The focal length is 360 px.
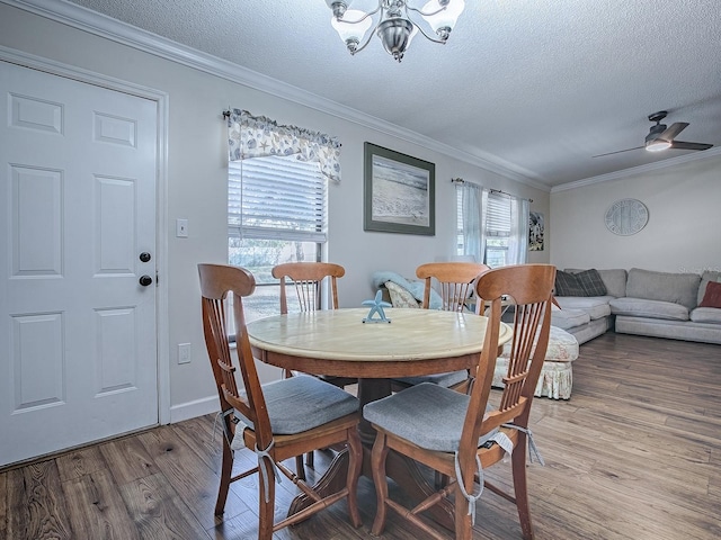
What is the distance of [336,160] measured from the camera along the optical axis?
3074 millimetres

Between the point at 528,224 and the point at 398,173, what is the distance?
10.7 feet

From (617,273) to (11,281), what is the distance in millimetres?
6923

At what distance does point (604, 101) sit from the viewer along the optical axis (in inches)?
122

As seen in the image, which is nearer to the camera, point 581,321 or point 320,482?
point 320,482

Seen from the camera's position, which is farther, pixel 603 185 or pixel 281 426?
pixel 603 185

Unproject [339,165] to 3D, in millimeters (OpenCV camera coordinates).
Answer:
(-179, -896, 3123)

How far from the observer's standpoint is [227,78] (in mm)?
2488

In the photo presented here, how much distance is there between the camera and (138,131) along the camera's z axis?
7.04 ft

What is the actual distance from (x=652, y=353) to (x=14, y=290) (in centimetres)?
545

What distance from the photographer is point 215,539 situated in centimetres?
132

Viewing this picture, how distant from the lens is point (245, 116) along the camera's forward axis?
2506 millimetres

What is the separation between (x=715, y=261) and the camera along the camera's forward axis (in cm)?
499

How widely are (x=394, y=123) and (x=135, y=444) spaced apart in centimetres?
327

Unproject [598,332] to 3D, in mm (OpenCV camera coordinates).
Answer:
(3172, 832, 4836)

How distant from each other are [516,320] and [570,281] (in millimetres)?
5471

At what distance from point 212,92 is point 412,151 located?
214 centimetres

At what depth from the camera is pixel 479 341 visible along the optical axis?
4.09ft

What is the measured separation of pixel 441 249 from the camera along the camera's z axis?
4.32 metres

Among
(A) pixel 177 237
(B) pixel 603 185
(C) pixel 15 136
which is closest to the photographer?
(C) pixel 15 136

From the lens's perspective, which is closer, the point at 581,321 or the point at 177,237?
the point at 177,237

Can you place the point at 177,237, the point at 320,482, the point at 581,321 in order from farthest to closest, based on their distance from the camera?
the point at 581,321
the point at 177,237
the point at 320,482

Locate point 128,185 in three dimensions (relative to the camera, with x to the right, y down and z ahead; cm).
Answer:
(-136, -50, 213)
